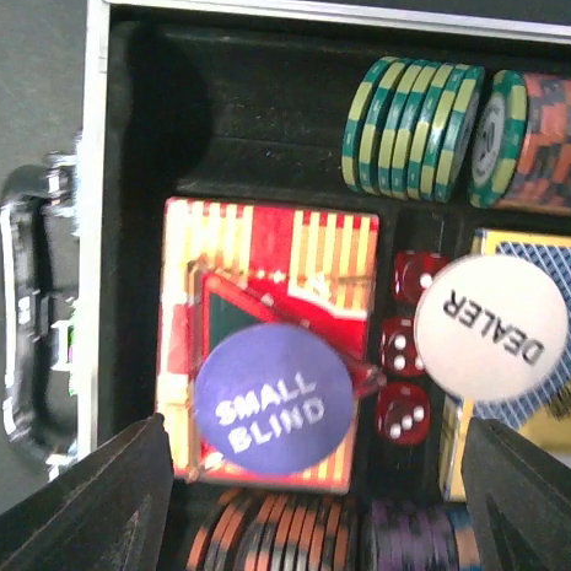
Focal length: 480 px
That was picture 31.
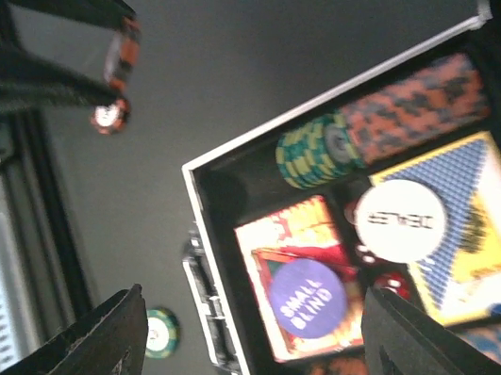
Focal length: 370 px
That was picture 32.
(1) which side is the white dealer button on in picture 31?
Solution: Right.
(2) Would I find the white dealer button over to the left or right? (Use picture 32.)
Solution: Right.
